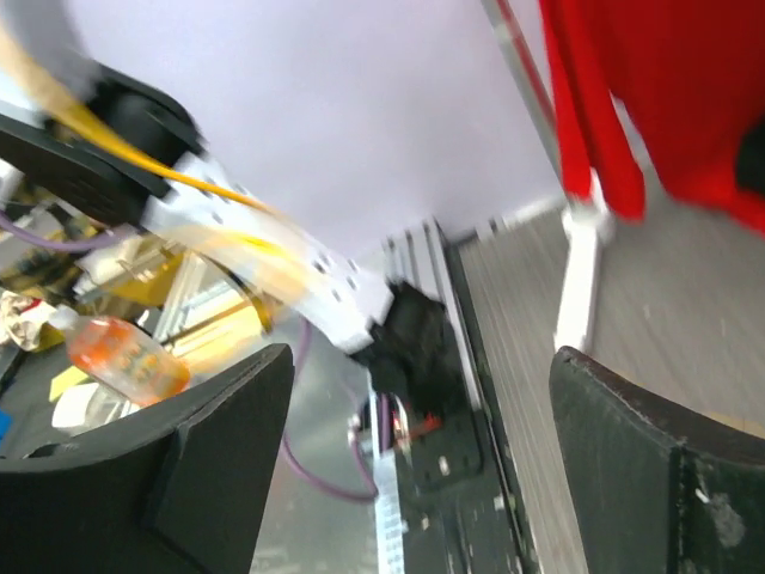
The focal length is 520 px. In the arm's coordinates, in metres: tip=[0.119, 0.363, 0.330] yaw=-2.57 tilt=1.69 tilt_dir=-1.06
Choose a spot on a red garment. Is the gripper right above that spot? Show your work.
Red garment: pixel (703, 62)
Spot straight below the gripper: below the image
Gap right in the image ≈ 0.197 m
Gap up in the image ≈ 0.351 m
Image right, in the arm's axes = (cos(yaw), sin(yaw)) = (cos(-2.57), sin(-2.57)) = (-0.841, -0.541)
Image up, in the arm's axes = (-sin(yaw), cos(yaw)) = (0.541, -0.841)
Move = gap right * image right + gap up * image up = 0.197 * (-0.841, -0.541) + 0.351 * (0.541, -0.841) = (0.024, -0.402) m
Target = tip + move = (0.119, 0.363) + (0.024, -0.402) = (0.143, -0.039) m
Distance to move = sqrt(0.024^2 + (-0.402)^2) = 0.403 m
Lined up (within 0.02 m)? 0.403 >= 0.02, so no
